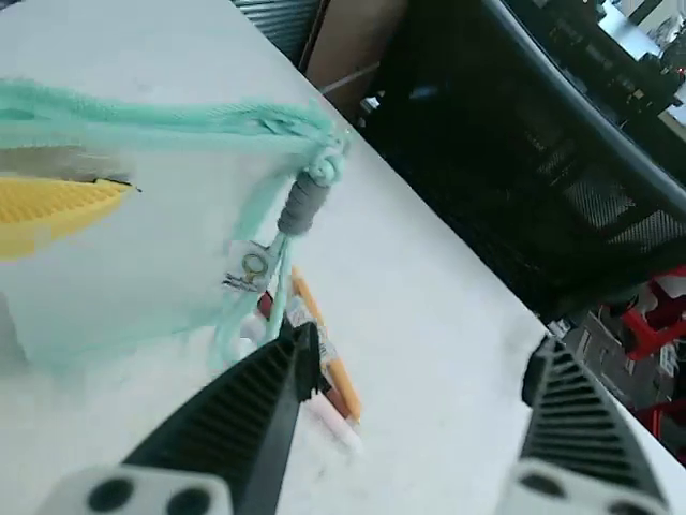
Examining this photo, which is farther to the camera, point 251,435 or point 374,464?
point 374,464

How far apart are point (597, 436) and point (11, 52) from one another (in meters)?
0.498

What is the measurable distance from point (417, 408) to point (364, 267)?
134mm

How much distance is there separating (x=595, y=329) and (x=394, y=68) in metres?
1.449

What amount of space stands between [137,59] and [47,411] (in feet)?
1.075

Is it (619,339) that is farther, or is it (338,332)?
(619,339)

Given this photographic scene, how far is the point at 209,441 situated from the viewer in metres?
0.089

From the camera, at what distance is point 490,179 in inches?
25.71

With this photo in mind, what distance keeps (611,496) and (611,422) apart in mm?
22

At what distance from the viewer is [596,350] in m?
1.709

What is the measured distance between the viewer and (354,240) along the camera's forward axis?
0.466 metres

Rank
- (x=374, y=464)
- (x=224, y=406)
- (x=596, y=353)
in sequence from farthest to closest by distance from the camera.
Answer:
(x=596, y=353) → (x=374, y=464) → (x=224, y=406)

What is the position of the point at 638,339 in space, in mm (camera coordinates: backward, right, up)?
(-1790, 1052, -301)

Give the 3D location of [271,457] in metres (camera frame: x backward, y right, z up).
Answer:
(-0.096, -0.016, -0.039)

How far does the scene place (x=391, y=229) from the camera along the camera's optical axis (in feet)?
1.632

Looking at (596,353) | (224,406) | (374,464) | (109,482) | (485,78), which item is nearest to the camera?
(109,482)

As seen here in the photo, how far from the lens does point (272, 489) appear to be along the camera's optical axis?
9.6 cm

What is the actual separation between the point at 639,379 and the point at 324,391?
1.755m

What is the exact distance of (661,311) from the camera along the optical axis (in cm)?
179.4

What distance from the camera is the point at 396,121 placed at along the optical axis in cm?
72.6

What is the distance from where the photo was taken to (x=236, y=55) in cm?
52.5

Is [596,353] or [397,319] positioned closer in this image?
[397,319]

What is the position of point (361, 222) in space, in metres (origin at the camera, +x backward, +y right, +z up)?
(-0.482, 0.009, 0.035)
